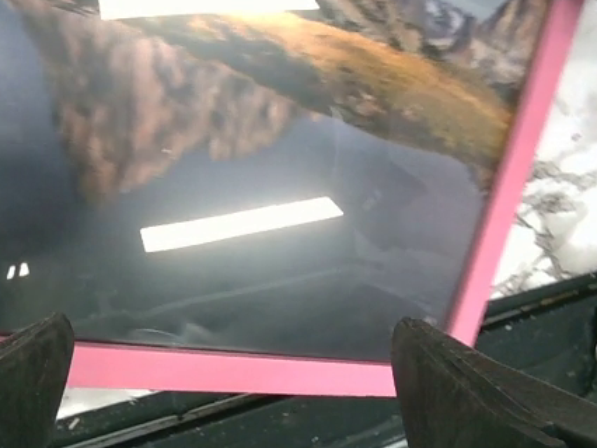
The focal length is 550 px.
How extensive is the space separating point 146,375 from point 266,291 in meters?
0.08

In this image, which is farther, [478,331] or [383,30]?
[478,331]

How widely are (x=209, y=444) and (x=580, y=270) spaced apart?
31.2 cm

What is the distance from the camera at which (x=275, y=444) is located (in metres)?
0.33

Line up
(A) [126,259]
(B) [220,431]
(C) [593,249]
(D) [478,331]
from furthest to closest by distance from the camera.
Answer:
1. (C) [593,249]
2. (D) [478,331]
3. (B) [220,431]
4. (A) [126,259]

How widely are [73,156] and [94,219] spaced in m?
0.03

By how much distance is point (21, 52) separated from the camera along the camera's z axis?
220mm

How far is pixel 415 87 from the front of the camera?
312 mm

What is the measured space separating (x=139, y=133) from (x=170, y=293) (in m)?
0.08

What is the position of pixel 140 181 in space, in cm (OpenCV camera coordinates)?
(-7.3, -2.0, 25.2)

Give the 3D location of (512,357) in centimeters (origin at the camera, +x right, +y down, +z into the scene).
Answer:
(16.1, 10.2, 42.1)

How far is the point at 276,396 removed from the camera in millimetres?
325

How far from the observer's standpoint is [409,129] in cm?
31.6

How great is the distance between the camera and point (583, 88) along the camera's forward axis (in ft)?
1.28

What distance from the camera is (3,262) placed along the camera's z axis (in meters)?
0.23

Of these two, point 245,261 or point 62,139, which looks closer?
point 62,139

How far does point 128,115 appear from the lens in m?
0.24

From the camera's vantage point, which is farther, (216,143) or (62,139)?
(216,143)

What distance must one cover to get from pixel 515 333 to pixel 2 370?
38.8 centimetres

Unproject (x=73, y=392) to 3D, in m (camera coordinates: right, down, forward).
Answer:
(-0.111, 0.083, 0.258)

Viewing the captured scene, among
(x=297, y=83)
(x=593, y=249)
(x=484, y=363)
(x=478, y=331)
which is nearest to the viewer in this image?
(x=484, y=363)

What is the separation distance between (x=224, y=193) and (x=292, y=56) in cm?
7.4

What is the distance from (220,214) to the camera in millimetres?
274
